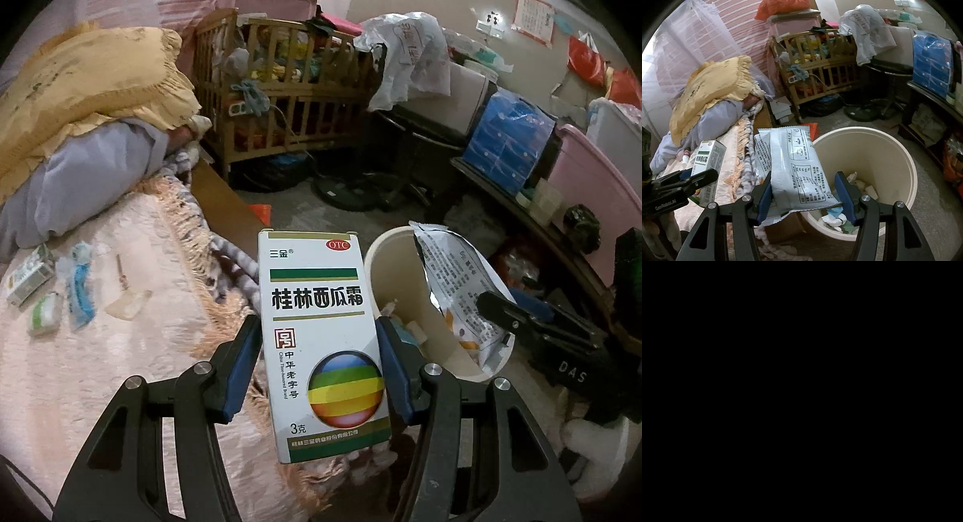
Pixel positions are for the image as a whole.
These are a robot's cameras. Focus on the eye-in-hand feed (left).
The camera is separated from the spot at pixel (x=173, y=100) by 0.288 meters.
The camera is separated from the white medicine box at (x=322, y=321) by 0.101 meters.
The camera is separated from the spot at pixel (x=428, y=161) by 1.201 meters.
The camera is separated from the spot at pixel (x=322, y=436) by 0.081 meters.
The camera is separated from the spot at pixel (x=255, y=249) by 0.301 meters.
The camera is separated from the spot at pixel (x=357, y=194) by 1.219 meters.
